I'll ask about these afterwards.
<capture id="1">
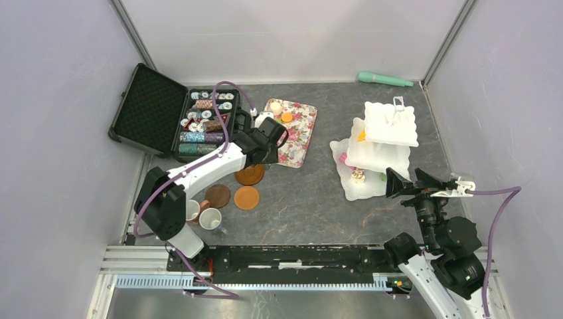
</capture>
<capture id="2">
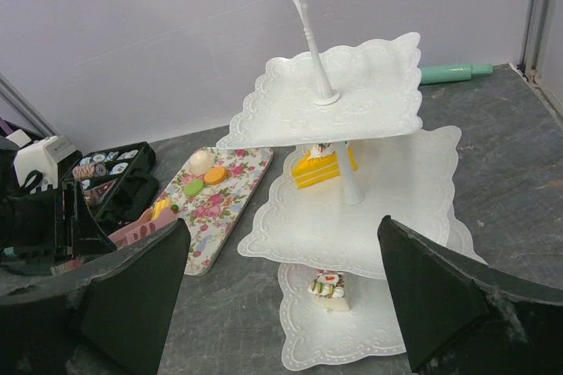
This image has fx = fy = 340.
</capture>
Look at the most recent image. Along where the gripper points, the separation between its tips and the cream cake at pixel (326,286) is 79mm.
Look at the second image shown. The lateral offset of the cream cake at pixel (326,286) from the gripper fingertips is 48mm to the right.
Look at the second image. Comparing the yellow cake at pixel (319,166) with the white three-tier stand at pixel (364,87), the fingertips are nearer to the white three-tier stand.
